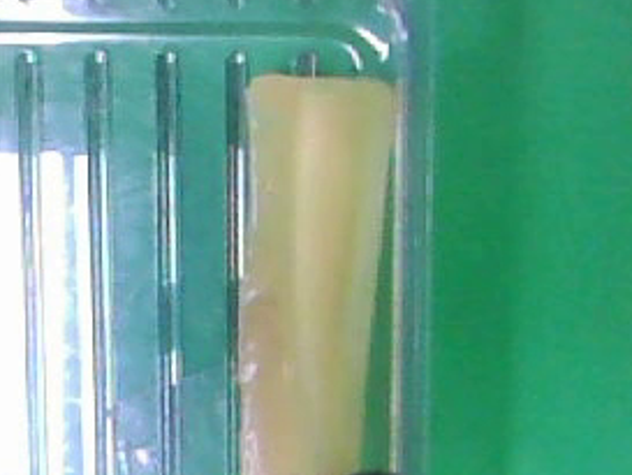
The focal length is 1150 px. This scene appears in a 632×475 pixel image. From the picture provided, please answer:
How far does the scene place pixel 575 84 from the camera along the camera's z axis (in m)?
0.18

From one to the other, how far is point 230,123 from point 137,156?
1.6cm

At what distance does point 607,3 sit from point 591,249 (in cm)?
3.9

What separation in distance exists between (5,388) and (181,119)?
0.05 meters

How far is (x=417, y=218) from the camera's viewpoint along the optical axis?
18.7 centimetres

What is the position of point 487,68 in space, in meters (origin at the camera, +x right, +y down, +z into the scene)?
(0.027, -0.027, 0.185)

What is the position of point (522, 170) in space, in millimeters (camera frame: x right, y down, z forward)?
(33, -11, 187)

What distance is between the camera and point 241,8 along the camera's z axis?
185 millimetres

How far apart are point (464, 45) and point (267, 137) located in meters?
0.04

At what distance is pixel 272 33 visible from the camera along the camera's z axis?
185 mm

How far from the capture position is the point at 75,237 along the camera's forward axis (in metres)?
0.19

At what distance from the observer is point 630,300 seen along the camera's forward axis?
18.9 centimetres

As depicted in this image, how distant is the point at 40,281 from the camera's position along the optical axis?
192 mm

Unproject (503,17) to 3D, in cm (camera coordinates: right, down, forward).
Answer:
(3.0, -3.5, 18.4)

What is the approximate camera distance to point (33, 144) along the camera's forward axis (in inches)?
7.50

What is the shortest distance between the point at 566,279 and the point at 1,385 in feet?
0.31

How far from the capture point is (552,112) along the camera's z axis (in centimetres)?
18.5
